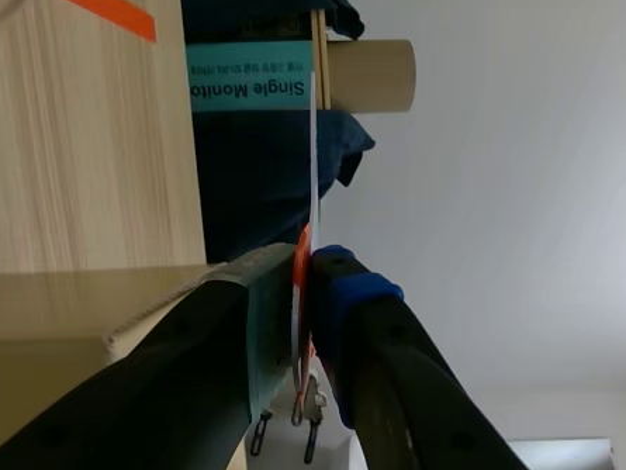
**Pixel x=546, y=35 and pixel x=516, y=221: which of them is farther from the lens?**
Pixel x=516, y=221 is the more distant one.

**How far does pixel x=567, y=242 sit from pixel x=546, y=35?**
Best guess: 69 cm.

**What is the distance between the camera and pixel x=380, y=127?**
About 121 cm.

